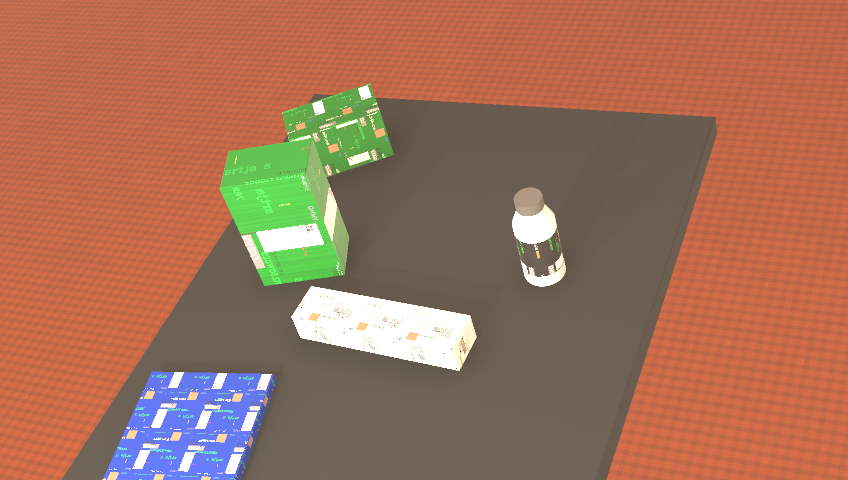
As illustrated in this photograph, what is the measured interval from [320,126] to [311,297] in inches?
10.17

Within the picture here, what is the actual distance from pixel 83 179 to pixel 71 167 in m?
0.07

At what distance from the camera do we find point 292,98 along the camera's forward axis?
285.5 centimetres

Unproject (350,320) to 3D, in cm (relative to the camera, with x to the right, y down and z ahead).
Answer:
(-7.8, 8.5, 129.1)

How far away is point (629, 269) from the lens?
130.1cm

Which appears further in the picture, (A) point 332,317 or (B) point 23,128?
(B) point 23,128

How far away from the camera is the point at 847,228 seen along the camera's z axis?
2.17 meters

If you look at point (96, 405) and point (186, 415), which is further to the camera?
point (96, 405)

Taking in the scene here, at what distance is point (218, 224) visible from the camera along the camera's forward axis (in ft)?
8.48

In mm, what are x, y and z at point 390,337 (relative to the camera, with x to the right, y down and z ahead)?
(-35, 101, 1263)

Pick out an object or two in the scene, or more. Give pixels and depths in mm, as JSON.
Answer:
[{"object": "box", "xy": [342, 129], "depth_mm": 1491}]

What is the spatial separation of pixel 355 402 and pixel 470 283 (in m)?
0.19

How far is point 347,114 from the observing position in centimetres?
149.6

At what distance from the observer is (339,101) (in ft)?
4.99

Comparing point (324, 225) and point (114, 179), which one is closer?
point (324, 225)

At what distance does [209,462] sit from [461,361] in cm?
27.5

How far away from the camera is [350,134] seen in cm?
149.8

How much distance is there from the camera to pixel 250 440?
123.9 cm
